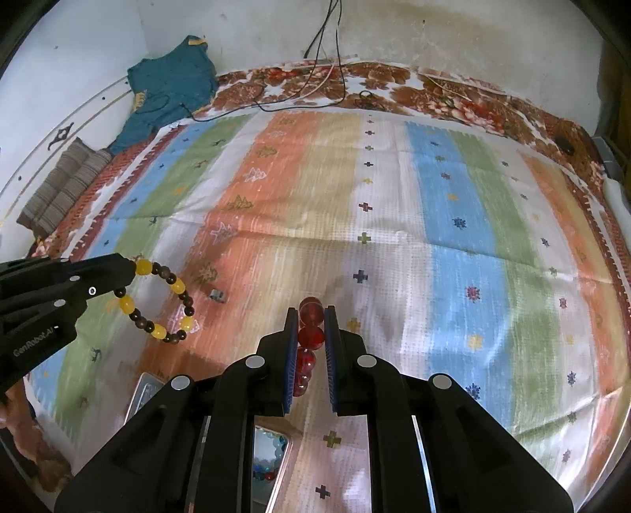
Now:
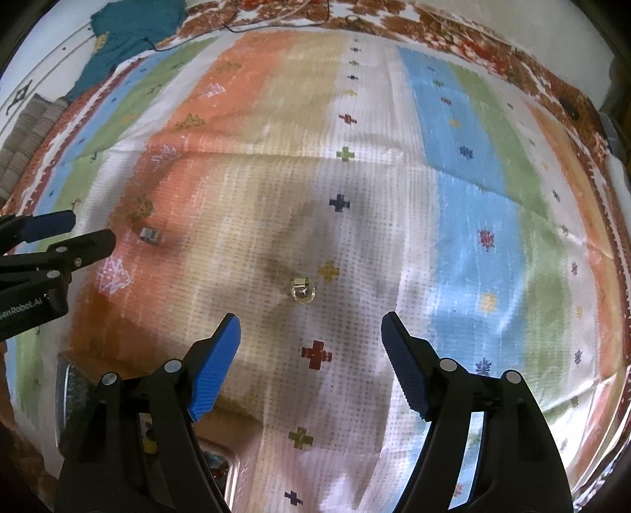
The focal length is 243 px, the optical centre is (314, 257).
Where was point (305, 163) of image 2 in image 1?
[335, 247]
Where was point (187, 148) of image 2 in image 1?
[240, 228]
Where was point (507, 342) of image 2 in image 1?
[495, 371]
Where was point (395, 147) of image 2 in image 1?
[402, 229]
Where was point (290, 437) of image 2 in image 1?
[324, 439]
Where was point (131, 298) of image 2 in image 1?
[200, 341]
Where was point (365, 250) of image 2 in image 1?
[379, 310]
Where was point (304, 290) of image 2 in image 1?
hidden
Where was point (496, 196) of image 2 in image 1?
[484, 257]
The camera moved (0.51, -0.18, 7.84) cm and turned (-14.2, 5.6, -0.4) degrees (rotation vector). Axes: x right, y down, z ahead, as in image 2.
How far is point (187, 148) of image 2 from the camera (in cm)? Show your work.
Same point in image 1: (240, 228)
Lens distortion: too large to triangulate
Estimated depth: about 21.4 cm
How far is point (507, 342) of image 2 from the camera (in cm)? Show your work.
Same point in image 1: (495, 371)
Lens distortion: too large to triangulate
Estimated depth: about 15.3 cm
